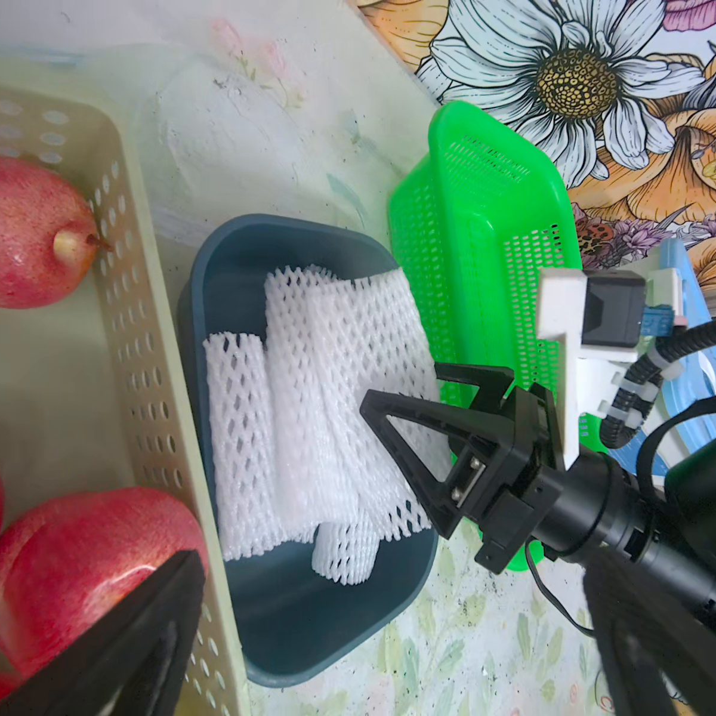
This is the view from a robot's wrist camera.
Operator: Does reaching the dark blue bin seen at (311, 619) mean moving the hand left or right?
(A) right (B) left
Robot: (B) left
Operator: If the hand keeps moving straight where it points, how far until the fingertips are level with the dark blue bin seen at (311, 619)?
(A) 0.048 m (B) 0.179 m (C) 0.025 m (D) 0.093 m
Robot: (D) 0.093 m
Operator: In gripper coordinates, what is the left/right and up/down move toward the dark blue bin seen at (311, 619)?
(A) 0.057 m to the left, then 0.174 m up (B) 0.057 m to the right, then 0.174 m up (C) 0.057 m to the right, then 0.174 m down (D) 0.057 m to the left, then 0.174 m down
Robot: (D) 0.057 m to the left, then 0.174 m down
